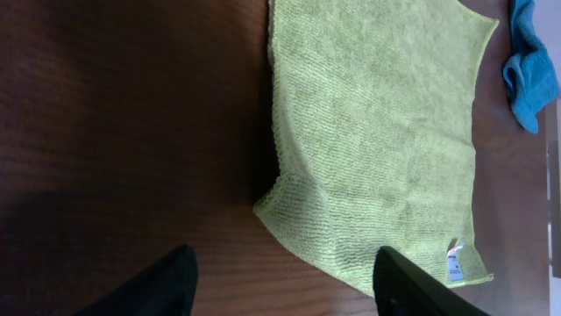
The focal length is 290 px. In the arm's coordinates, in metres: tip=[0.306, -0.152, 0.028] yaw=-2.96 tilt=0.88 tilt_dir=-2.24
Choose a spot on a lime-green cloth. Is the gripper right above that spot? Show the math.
Lime-green cloth: at (377, 58)
Spot straight below the gripper: (221, 240)
Error right in the image ~ 0.116 m
Error up in the image ~ 0.114 m
Image right, in the arm's axes = (cos(yaw), sin(yaw)) = (cos(-2.96), sin(-2.96)) = (-0.984, -0.181)
Image up, in the arm's axes = (-sin(yaw), cos(yaw)) = (0.181, -0.984)
Move = error right * image right + error up * image up = 0.116 * (-0.984, -0.181) + 0.114 * (0.181, -0.984) = (-0.094, -0.133) m
New position = tip + move = (0.306, -0.152) + (-0.094, -0.133) = (0.212, -0.285) m
Length of the move = sqrt((-0.094)**2 + (-0.133)**2) = 0.163 m
Lined up (within 0.02 m)? 0.163 >= 0.02, so no
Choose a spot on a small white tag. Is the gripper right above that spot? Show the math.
Small white tag: at (454, 268)
Spot straight below the gripper: (221, 240)
Error right in the image ~ 0.251 m
Error up in the image ~ -0.058 m
Image right, in the arm's axes = (cos(yaw), sin(yaw)) = (cos(-2.96), sin(-2.96)) = (-0.984, -0.181)
Image up, in the arm's axes = (-sin(yaw), cos(yaw)) = (0.181, -0.984)
Move = error right * image right + error up * image up = 0.251 * (-0.984, -0.181) + (-0.058) * (0.181, -0.984) = (-0.257, 0.012) m
New position = tip + move = (0.306, -0.152) + (-0.257, 0.012) = (0.049, -0.140) m
Length of the move = sqrt((-0.257)**2 + 0.012**2) = 0.257 m
Lined up (within 0.02 m)? 0.257 >= 0.02, so no
